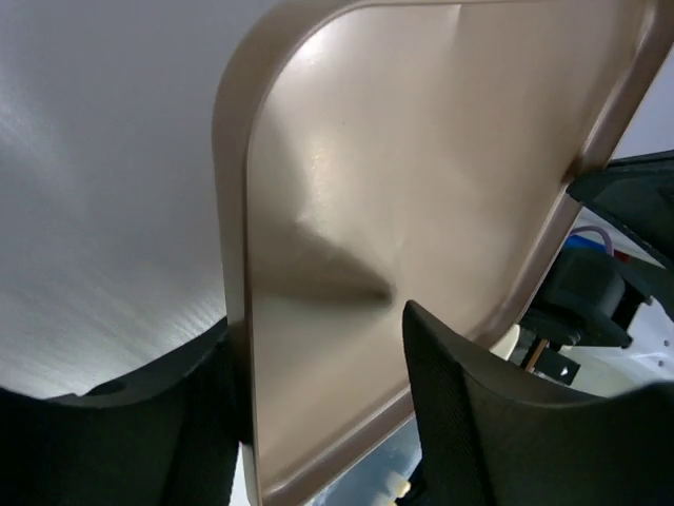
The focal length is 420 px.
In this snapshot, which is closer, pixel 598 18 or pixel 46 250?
pixel 46 250

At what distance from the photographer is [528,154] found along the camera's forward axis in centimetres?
16.2

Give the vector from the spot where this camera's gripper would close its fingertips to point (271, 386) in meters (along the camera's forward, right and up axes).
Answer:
(-0.022, -0.017, -0.022)

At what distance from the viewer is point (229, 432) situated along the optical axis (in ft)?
0.320

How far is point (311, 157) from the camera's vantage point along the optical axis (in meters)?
0.089

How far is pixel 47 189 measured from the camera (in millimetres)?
106

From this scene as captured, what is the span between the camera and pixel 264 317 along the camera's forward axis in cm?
10.8

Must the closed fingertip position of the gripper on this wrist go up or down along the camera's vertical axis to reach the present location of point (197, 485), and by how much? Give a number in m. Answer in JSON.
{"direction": "down", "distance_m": 0.025}

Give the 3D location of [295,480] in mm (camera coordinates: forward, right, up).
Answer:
(171, -18, -94)

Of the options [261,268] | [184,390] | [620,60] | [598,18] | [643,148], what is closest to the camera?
[184,390]

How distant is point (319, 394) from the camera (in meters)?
0.153

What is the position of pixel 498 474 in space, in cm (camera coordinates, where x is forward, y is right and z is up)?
(6.4, 2.5, -3.4)

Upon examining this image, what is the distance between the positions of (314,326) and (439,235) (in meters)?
0.058

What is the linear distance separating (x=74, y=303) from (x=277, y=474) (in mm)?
98

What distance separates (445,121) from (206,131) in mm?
76

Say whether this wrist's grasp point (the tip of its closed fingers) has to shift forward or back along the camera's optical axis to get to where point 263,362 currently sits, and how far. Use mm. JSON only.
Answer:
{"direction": "back", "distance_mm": 31}

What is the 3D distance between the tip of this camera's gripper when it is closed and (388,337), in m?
0.034

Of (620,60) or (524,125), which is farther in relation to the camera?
(620,60)

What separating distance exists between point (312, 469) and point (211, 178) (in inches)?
5.04

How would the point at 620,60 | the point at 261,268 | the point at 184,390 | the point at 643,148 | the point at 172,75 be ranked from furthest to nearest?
1. the point at 643,148
2. the point at 620,60
3. the point at 172,75
4. the point at 261,268
5. the point at 184,390

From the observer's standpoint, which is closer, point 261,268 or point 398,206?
point 261,268

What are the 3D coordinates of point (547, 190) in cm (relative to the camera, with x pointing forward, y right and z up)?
(19.5, 9.9, 3.1)

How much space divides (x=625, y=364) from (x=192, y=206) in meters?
0.394

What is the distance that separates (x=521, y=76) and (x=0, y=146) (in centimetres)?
14.4

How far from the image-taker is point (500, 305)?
0.243 m

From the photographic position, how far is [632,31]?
0.540 ft

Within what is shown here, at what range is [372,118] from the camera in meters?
0.096
